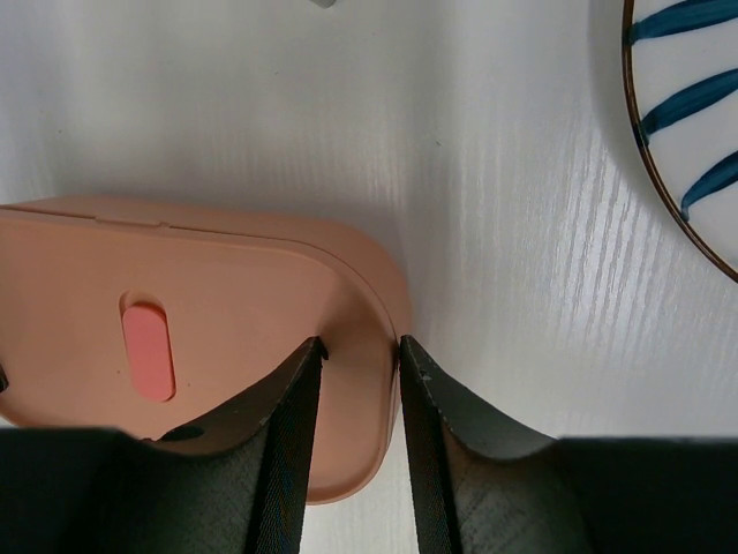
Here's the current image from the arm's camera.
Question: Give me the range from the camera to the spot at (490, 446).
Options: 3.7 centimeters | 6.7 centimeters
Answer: 6.7 centimeters

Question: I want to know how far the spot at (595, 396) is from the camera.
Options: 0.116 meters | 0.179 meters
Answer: 0.179 meters

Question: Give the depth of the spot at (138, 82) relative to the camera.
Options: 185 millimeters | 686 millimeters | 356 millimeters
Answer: 185 millimeters

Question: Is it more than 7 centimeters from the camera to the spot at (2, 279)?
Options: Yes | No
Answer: Yes

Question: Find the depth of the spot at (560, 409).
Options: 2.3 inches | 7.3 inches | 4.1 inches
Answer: 7.3 inches

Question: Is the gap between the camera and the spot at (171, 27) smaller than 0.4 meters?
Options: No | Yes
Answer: Yes

